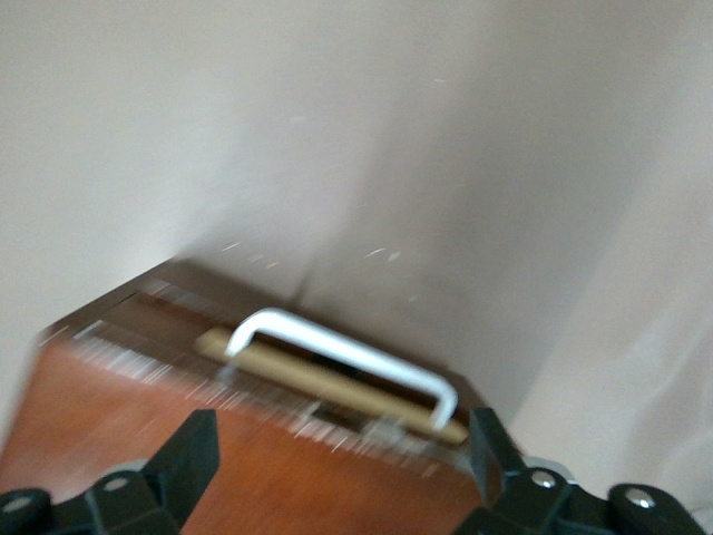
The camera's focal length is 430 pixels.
By my estimate, pixel (426, 138) is 432 mm from the camera.
The segment joining pixel (275, 273) and pixel (360, 30) has a length of 247 mm.
Of pixel (663, 338) and pixel (360, 30), the one farther from the camera is pixel (663, 338).
The distance separating pixel (663, 338) and pixel (426, 138) is roughly 372 mm.
Pixel (210, 300) and pixel (275, 273) differ in depth, and the closer of them is pixel (210, 300).
